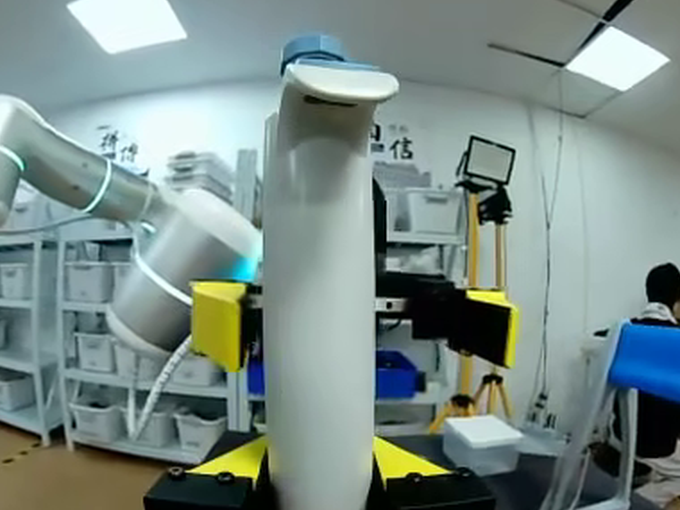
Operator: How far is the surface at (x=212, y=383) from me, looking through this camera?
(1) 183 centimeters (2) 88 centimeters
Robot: (1) 183 centimeters
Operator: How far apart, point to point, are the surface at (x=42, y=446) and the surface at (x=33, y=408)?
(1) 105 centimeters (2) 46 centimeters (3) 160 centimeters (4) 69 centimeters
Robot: (2) 46 centimeters
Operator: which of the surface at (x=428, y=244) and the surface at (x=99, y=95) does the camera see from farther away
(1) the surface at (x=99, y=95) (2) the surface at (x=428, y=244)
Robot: (1) the surface at (x=99, y=95)
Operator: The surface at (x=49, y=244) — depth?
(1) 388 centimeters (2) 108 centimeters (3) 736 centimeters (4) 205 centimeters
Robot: (4) 205 centimeters
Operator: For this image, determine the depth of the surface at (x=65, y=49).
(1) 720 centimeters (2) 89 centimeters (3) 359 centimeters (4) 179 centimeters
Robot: (4) 179 centimeters
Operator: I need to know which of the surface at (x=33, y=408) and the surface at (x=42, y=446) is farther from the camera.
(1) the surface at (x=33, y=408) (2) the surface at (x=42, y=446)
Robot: (1) the surface at (x=33, y=408)
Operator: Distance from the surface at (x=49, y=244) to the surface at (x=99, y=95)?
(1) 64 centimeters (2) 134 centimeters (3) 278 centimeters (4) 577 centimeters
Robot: (2) 134 centimeters
